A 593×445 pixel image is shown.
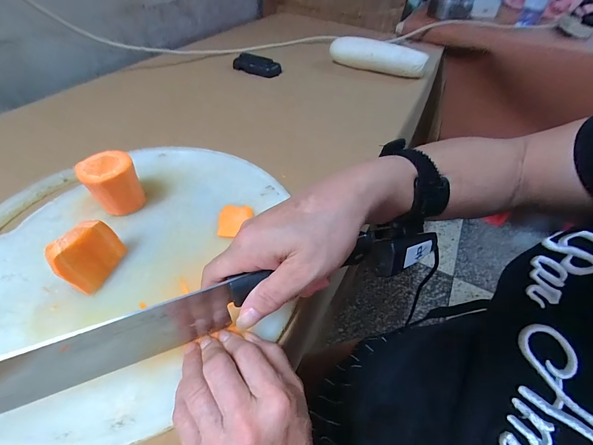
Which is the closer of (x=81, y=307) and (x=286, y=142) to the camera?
(x=81, y=307)

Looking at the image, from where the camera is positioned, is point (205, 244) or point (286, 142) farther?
point (286, 142)

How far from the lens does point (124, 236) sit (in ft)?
1.010

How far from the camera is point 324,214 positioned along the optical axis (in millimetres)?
176

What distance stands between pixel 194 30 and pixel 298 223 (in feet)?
3.432

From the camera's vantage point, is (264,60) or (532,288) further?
(264,60)

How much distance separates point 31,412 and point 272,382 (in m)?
0.165

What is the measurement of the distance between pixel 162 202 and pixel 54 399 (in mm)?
205

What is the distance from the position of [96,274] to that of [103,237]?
33mm

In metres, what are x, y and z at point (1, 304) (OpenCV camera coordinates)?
(-0.253, 0.070, 0.253)

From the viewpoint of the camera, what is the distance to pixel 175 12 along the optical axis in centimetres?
83.4

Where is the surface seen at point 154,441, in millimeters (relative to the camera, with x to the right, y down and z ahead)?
(-94, 145, 196)

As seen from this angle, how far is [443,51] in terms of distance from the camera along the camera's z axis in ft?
2.485

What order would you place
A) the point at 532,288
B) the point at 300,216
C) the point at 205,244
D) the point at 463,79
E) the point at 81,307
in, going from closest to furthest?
the point at 300,216, the point at 532,288, the point at 81,307, the point at 205,244, the point at 463,79

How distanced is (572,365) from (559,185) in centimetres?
15.8

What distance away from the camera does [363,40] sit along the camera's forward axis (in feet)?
2.107

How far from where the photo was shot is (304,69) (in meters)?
0.669

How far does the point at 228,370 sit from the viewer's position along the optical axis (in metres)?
0.189

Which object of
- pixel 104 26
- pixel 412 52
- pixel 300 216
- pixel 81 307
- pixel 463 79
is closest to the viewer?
pixel 300 216

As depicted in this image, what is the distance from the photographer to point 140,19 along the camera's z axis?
2.479 ft

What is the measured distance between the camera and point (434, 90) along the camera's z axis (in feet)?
2.900

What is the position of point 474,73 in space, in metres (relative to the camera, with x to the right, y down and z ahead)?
(0.507, -0.422, 0.838)

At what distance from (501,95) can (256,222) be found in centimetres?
104.7
